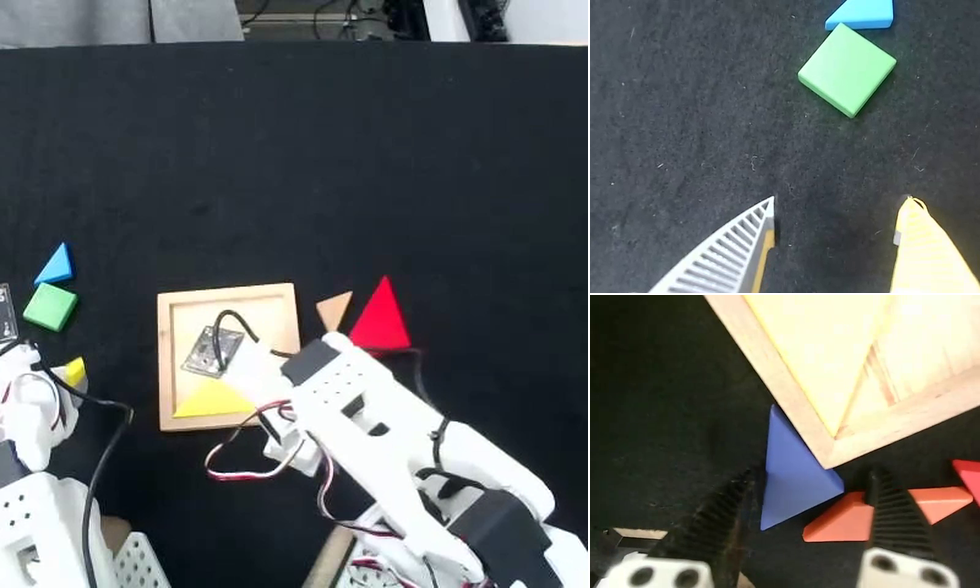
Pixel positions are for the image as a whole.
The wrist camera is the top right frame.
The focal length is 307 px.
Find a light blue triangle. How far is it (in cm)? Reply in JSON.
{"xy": [861, 16], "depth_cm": 16.1}
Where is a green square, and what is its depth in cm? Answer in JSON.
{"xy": [848, 68], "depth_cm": 15.4}
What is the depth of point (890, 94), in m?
0.16
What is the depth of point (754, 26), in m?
0.17
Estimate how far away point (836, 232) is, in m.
0.15
